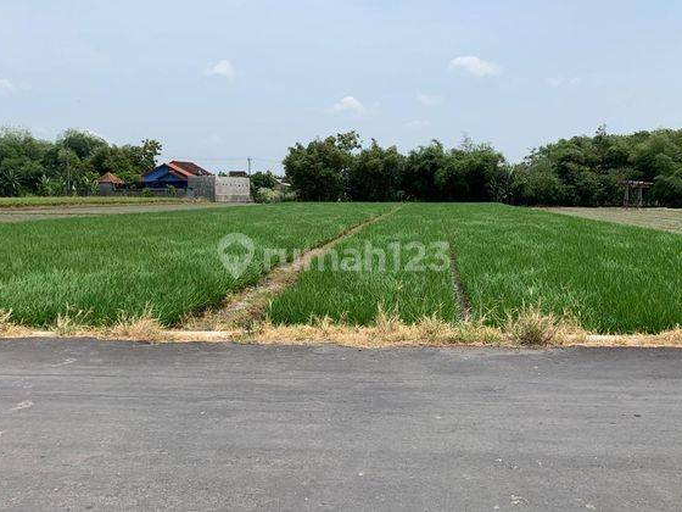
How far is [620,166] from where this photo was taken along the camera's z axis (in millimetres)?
52161

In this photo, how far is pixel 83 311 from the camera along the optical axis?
4562mm

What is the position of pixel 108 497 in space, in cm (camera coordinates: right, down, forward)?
(-79, 82, 189)

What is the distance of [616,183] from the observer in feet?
157

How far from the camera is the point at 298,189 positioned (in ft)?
197

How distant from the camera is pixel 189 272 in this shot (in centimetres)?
651

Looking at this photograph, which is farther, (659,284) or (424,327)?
(659,284)

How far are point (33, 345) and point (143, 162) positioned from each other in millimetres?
79272

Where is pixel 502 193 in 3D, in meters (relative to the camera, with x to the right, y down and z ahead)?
(15.67, -6.09, 54.56)

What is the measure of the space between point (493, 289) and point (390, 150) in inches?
2130

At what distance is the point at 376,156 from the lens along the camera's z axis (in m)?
57.9

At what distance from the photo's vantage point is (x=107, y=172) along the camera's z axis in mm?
71981

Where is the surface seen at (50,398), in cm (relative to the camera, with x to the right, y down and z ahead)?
(-148, 72, 283)

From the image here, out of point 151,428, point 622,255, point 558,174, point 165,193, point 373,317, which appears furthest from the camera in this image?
point 165,193

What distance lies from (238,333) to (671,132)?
6154 centimetres

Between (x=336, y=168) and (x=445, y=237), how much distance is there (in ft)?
151

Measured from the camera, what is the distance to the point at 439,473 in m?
2.06

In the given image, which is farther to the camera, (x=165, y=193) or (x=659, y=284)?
(x=165, y=193)

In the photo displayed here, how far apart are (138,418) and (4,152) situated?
74227mm

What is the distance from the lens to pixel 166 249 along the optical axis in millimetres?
9609

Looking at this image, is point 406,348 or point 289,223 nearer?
point 406,348

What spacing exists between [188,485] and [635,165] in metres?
56.2

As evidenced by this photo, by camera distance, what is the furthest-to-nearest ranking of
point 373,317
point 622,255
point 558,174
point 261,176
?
point 261,176, point 558,174, point 622,255, point 373,317
